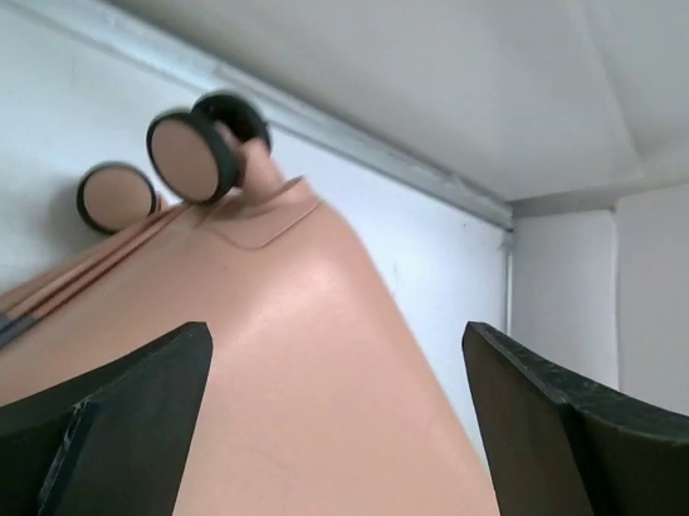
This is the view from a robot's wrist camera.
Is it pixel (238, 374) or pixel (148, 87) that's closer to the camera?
Pixel (238, 374).

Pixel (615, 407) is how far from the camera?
7.9 cm.

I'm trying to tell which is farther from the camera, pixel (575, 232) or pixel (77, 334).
Pixel (575, 232).

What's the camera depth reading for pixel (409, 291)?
65.2 cm.

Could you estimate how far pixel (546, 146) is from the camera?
67.7 cm.

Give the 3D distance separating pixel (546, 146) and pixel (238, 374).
59.4 cm.

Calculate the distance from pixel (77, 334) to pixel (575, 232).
79.3 cm.

